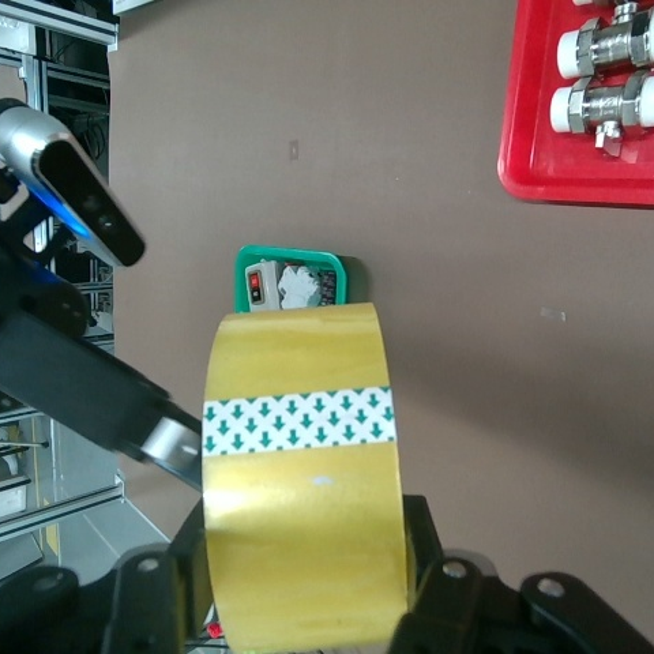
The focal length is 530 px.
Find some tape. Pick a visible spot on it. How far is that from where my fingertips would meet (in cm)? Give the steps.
Where the fingertips would meet: at (318, 521), depth ≈ 16.4 cm
Tape: at (303, 489), depth ≈ 13.4 cm
Ahead = object depth − fingertip depth = 13.4 − 16.4 = -3.0 cm
Right of the fingertips ≈ -0.2 cm
Down from the fingertips ≈ -1.9 cm
Distance = √(ahead² + right² + down²) = √((-3.0)² + (-0.2)² + (-1.9)²) = 3.6 cm
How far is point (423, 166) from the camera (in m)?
0.663
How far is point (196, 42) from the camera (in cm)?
98.0
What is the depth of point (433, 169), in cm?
65.3
